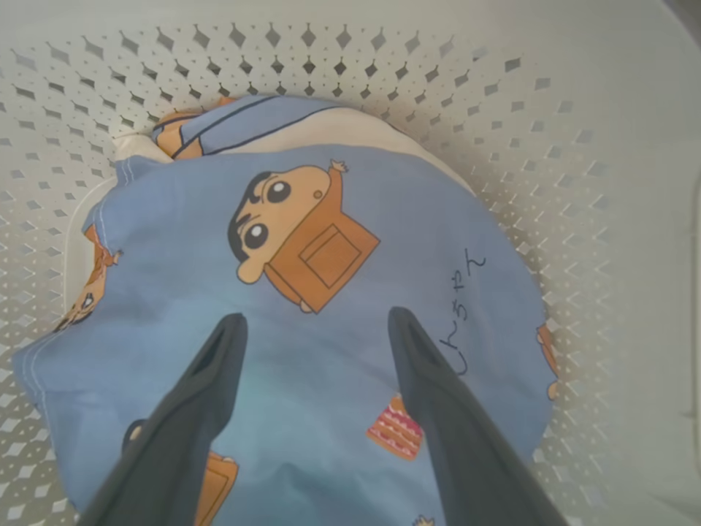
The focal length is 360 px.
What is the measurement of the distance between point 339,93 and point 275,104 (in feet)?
0.087

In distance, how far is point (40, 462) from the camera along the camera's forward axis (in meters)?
0.142

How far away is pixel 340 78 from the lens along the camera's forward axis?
0.440 feet

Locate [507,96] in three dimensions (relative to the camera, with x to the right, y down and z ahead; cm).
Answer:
(5.9, -6.3, 13.7)

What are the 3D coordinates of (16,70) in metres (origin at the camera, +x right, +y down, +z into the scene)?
(-0.102, -0.059, 0.098)

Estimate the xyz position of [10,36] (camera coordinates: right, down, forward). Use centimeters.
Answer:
(-9.5, -6.3, 8.8)

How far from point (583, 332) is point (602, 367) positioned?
0.021m

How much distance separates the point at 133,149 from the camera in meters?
0.142

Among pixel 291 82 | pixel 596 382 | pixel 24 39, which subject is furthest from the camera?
pixel 596 382

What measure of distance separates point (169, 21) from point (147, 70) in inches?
0.97

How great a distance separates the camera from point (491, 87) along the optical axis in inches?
5.23

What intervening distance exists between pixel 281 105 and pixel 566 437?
227 millimetres

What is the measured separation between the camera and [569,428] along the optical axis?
20.6 cm

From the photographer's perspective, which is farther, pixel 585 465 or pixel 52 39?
pixel 585 465

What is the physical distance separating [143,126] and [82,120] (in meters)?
0.022

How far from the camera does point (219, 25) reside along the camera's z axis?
103 mm

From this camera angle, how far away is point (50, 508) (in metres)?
0.134

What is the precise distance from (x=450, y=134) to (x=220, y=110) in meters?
0.100

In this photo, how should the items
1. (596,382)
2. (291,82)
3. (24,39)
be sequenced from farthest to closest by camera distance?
(596,382) → (291,82) → (24,39)

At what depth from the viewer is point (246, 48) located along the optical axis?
114mm

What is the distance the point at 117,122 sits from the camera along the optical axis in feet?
0.448

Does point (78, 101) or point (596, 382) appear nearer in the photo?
point (78, 101)
